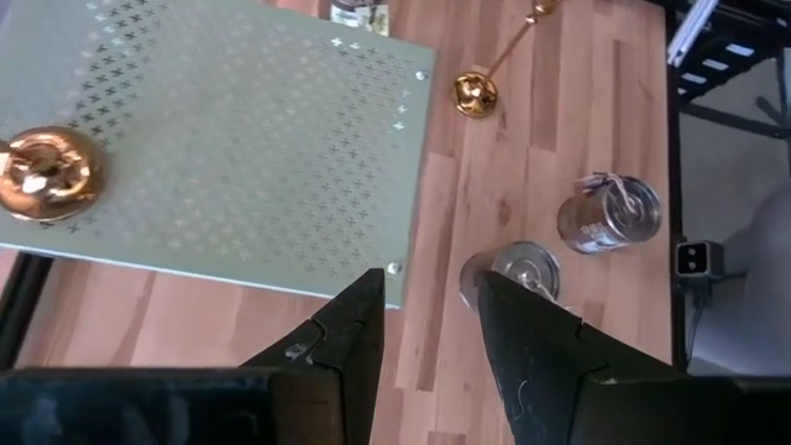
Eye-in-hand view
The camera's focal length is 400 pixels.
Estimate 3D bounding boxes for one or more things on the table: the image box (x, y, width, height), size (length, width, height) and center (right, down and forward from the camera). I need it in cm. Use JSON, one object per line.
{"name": "metal tin can", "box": [557, 177, 104, 76], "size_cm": [8.3, 7.6, 9.0], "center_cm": [25.6, -0.5, 48.8]}

